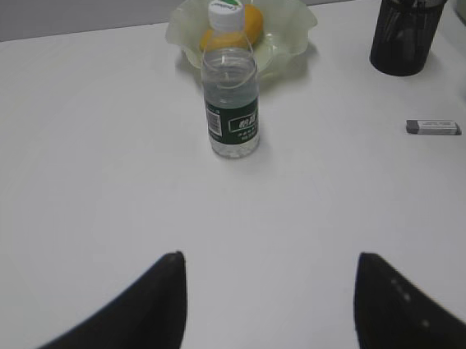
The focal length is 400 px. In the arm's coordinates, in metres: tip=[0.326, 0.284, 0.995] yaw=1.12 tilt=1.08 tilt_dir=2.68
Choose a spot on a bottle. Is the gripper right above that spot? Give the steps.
Bottle: at (229, 69)
Spot straight below the gripper: below the picture
Offset right in the picture: about -0.033 m
Offset up in the picture: about 0.284 m
Picture right, in the arm's axes = (cos(yaw), sin(yaw)) = (cos(1.12), sin(1.12)) = (0.436, 0.900)
Picture up, in the arm's axes = (-sin(yaw), cos(yaw)) = (-0.900, 0.436)
Move = offset right * picture right + offset up * picture up = -0.033 * (0.436, 0.900) + 0.284 * (-0.900, 0.436) = (-0.270, 0.094) m
Goal = tip + move = (0.326, 0.284) + (-0.270, 0.094) = (0.056, 0.378) m
Length of the move = sqrt((-0.270)^2 + 0.094^2) = 0.286 m
Lined up (within 0.02 m)? 0.286 >= 0.02, so no
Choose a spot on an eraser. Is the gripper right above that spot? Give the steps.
Eraser: at (417, 126)
Spot straight below the gripper: below the picture
Offset right in the picture: about 0.188 m
Offset up in the picture: about 0.313 m
Picture right, in the arm's axes = (cos(yaw), sin(yaw)) = (cos(1.12), sin(1.12)) = (0.436, 0.900)
Picture up, in the arm's axes = (-sin(yaw), cos(yaw)) = (-0.900, 0.436)
Move = offset right * picture right + offset up * picture up = 0.188 * (0.436, 0.900) + 0.313 * (-0.900, 0.436) = (-0.200, 0.306) m
Goal = tip + move = (0.326, 0.284) + (-0.200, 0.306) = (0.126, 0.590) m
Length of the move = sqrt((-0.200)^2 + 0.306^2) = 0.366 m
Lined up (within 0.02 m)? 0.366 >= 0.02, so no
